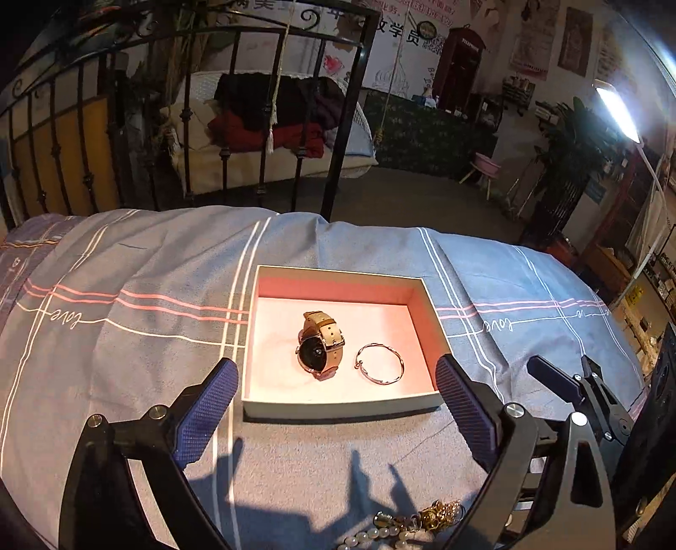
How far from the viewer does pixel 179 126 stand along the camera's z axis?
3.072 ft

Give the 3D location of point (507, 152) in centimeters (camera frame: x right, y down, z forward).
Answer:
(205.1, -160.6, 233.3)

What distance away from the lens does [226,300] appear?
280mm

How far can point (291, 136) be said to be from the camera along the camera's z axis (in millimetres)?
1117

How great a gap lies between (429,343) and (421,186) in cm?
221.9

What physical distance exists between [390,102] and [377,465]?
243.8 centimetres

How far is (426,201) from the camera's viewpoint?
6.387 ft

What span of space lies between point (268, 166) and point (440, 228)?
1191 millimetres

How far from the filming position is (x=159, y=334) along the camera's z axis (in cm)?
22.2

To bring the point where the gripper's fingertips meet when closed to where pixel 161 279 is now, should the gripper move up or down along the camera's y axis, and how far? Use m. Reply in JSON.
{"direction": "up", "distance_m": 0.042}

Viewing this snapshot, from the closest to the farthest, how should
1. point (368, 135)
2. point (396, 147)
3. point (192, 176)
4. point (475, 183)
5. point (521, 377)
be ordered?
point (521, 377) < point (192, 176) < point (368, 135) < point (396, 147) < point (475, 183)

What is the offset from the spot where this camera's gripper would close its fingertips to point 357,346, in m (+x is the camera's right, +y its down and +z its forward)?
(0.022, 0.032, 0.149)

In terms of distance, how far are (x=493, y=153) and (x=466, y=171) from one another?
0.522 metres

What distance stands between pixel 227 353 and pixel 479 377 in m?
0.289

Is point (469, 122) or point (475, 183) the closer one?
point (469, 122)

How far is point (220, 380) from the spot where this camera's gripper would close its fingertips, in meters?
0.060

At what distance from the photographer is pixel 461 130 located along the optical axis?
2187 mm

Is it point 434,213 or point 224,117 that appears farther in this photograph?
point 434,213

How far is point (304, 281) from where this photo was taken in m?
0.289

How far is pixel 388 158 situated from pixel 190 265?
235.3 centimetres

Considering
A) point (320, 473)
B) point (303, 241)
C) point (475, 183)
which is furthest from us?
point (475, 183)

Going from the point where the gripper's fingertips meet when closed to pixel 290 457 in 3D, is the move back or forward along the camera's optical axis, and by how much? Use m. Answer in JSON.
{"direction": "forward", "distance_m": 0.048}

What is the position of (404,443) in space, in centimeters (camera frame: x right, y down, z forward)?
(6.2, 14.8, 20.6)

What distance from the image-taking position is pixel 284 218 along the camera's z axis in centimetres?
40.3

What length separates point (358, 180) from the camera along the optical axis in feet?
6.372

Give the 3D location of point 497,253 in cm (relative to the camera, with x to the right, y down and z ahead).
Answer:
(35.8, -7.2, 50.0)
